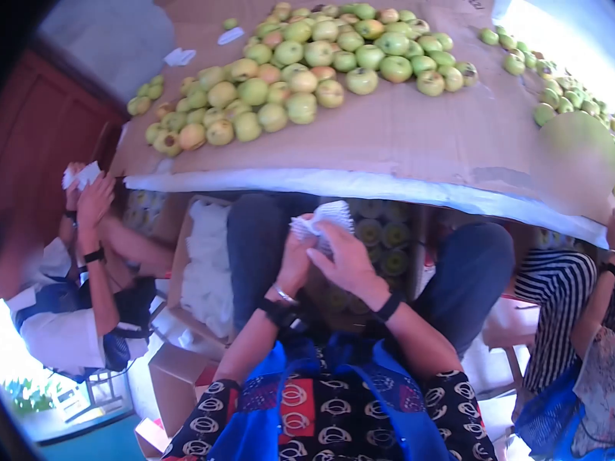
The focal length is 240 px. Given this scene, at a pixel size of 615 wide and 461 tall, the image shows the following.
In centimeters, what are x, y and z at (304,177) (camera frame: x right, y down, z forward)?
(-0.8, -10.1, 44.5)

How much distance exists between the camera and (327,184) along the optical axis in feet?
1.432

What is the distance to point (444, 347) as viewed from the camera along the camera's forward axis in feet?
0.922

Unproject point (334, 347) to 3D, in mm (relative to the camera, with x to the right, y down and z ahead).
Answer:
(40, 184, 340)

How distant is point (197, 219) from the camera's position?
0.695 m

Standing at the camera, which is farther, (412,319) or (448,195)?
(448,195)

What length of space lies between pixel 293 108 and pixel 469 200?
1.234 ft

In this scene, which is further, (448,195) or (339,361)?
(448,195)

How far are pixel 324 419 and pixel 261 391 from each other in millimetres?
87

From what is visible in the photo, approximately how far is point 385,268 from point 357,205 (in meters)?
0.212

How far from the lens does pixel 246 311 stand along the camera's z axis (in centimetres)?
39.2

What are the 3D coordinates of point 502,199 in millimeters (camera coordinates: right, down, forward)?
(370, -63, 336)

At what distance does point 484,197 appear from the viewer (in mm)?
347

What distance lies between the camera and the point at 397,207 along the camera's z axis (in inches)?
27.05

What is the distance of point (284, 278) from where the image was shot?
382 mm

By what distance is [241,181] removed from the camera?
18.67 inches

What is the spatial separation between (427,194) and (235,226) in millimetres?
350

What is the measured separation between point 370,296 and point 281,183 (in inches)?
10.59

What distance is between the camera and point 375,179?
0.407 meters

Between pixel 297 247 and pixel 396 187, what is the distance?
204 millimetres
